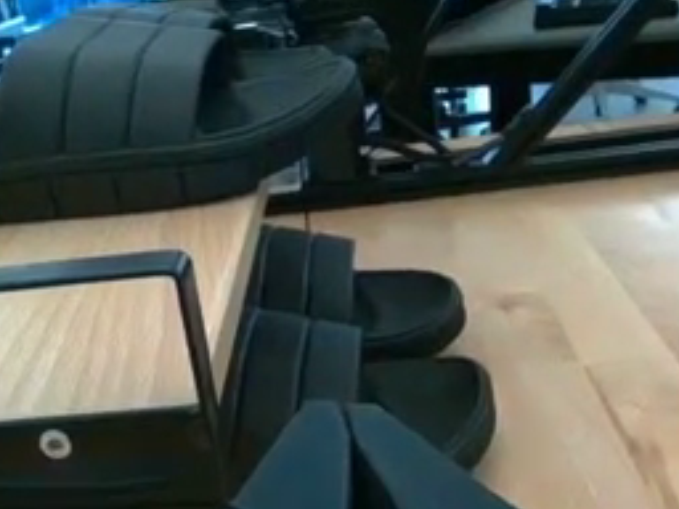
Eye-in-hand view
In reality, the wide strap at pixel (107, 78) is 70 millimeters wide.
